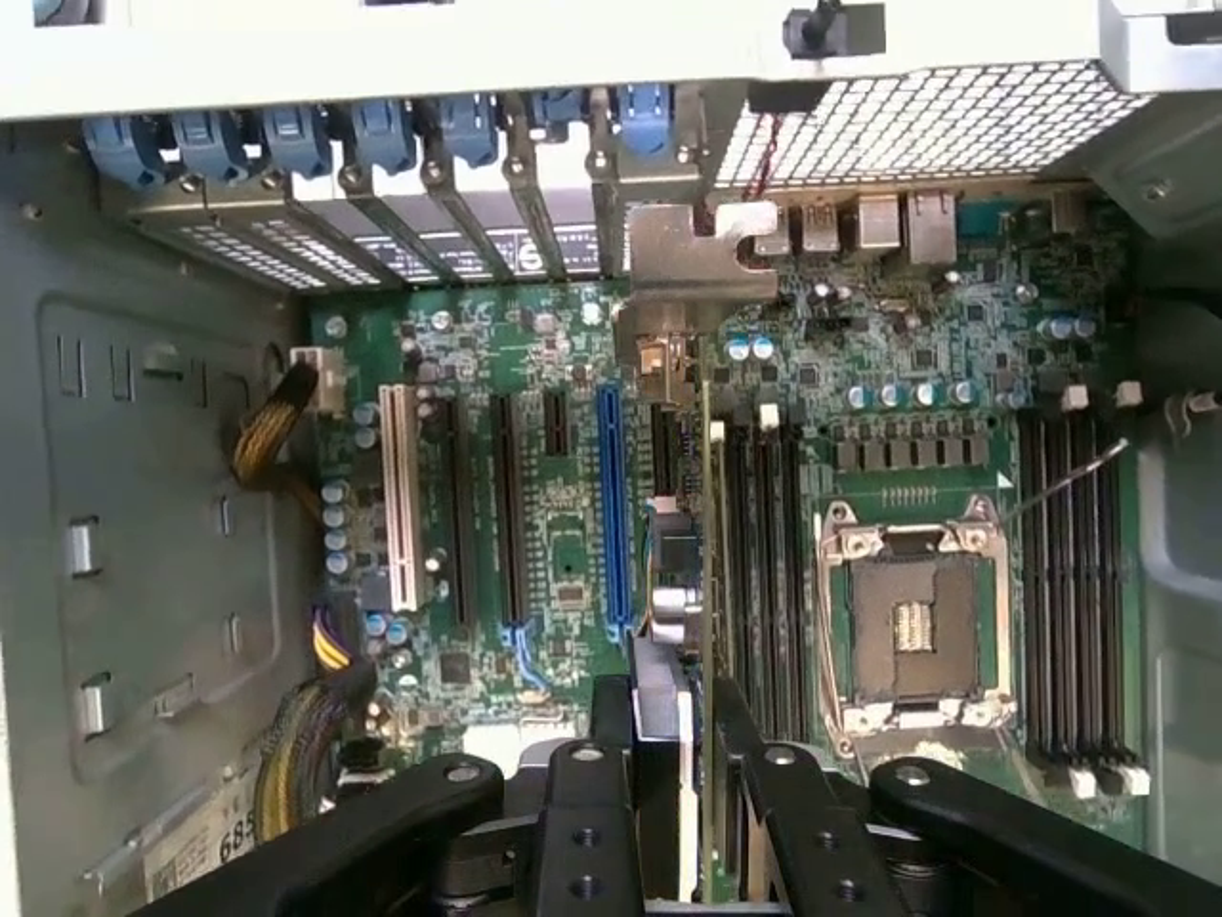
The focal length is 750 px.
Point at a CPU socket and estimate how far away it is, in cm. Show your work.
Position in the image: (915, 619)
Edge pixels: (910, 525), (918, 729)
Size in the image = √((918 − 910)² + (729 − 525)²) = 204 px
Real size ≈ 8.0 cm
Depth = focal length × real size / size in the image = 750 × 8.0 / 204 = 29.4 cm
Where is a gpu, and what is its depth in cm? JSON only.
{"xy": [686, 612], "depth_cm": 14.3}
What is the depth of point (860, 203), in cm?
26.2
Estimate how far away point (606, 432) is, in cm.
28.9
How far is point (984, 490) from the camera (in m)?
0.293
